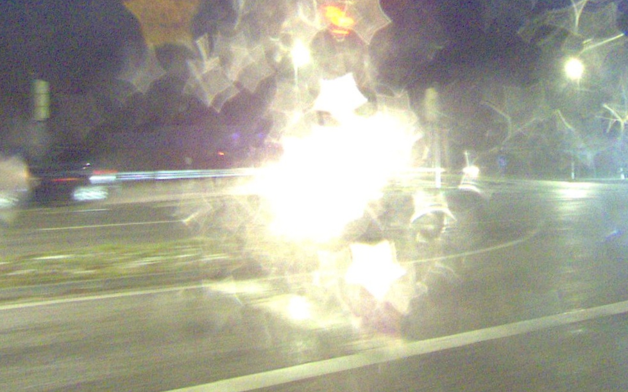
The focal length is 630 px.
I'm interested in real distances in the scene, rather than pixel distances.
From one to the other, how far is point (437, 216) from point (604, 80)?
1167 inches

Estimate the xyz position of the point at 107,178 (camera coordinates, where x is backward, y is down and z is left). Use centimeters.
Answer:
(-1730, -47, 572)

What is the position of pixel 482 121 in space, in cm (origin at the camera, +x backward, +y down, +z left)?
(-2897, -329, -769)

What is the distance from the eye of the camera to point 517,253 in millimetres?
8767

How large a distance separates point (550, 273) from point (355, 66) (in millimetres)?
3921

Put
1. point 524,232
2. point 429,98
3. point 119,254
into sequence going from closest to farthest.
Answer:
point 119,254
point 524,232
point 429,98

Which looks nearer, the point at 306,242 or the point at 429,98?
the point at 306,242

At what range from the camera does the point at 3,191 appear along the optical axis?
48.6 feet

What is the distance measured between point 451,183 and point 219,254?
15.4 meters

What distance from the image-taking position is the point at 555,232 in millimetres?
10635

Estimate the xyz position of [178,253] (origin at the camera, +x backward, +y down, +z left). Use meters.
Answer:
(-7.62, 0.67, 1.63)

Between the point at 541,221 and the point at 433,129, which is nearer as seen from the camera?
the point at 541,221

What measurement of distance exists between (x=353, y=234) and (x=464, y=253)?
5.39 ft

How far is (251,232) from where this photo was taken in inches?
365

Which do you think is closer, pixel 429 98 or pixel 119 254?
pixel 119 254

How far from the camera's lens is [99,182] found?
1714cm

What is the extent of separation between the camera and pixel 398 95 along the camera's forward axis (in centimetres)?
2307

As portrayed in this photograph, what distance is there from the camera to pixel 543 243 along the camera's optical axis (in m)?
9.68

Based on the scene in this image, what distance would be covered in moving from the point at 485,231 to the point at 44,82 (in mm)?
14309

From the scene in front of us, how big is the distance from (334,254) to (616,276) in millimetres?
3341

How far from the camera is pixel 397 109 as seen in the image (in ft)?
75.7

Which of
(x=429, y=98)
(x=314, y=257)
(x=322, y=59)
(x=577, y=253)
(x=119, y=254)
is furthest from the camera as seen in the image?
(x=429, y=98)

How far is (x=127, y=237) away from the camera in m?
9.62
